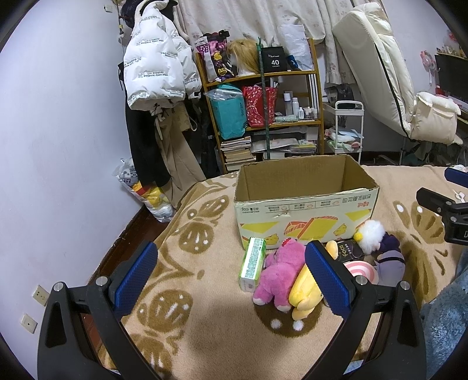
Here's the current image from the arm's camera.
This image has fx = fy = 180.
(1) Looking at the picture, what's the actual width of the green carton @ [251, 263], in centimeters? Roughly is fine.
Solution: Roughly 3 cm
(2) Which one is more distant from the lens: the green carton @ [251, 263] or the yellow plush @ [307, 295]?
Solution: The green carton
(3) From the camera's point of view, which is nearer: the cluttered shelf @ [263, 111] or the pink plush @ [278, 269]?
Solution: The pink plush
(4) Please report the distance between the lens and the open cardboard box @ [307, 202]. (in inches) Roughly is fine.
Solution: Roughly 10 in
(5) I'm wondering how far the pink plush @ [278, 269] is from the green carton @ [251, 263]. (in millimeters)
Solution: Roughly 39 mm
